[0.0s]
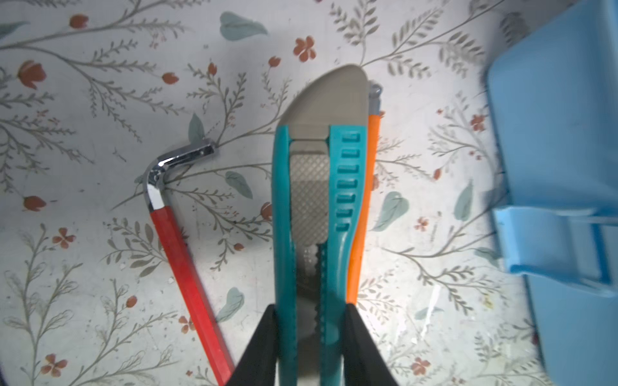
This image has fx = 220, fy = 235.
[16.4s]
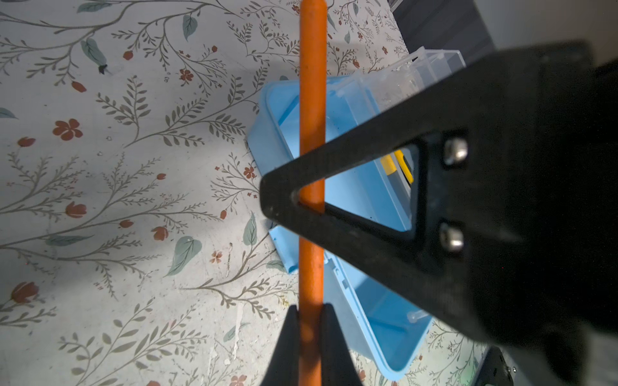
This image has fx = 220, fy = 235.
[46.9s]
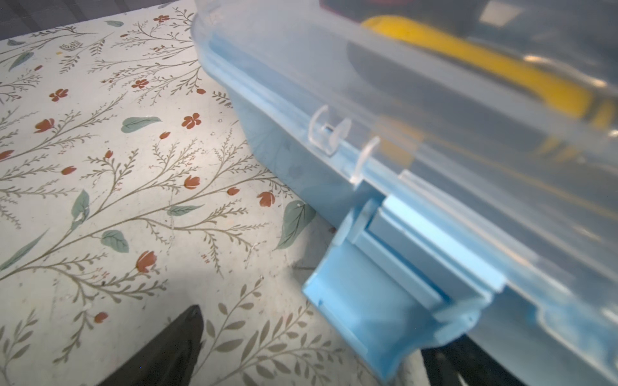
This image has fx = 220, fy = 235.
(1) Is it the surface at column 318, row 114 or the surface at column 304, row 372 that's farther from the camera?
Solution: the surface at column 304, row 372
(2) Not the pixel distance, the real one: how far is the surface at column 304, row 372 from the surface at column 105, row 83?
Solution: 28.9 centimetres
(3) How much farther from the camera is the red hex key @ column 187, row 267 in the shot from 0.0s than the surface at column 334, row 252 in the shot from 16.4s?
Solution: 6.4 centimetres
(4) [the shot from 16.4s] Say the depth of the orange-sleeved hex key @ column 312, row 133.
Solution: 8.6 centimetres
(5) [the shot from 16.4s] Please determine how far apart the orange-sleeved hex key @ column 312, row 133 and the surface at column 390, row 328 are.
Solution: 23.5 centimetres
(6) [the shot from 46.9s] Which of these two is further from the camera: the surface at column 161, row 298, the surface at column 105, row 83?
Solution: the surface at column 105, row 83
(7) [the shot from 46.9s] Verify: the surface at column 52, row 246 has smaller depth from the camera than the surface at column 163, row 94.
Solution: yep
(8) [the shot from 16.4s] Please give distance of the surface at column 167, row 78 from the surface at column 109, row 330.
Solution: 20.8 centimetres
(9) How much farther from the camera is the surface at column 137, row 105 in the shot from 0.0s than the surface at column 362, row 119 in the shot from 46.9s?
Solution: 7.0 centimetres
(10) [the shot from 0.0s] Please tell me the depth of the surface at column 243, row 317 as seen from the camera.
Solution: 15.0 centimetres
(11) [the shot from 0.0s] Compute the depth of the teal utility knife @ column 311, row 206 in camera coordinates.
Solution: 7.7 centimetres
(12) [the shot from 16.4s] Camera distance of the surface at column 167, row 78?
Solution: 21.6 centimetres
